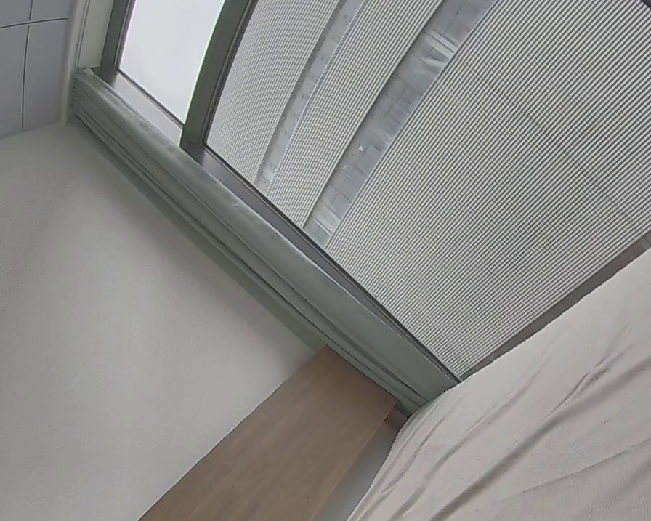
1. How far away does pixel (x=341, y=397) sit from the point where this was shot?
~4.6 ft
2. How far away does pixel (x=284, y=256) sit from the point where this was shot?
~4.9 ft
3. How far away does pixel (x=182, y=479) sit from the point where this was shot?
~3.2 ft
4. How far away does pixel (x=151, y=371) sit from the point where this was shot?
~4.2 ft
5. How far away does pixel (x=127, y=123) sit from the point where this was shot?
~5.7 ft
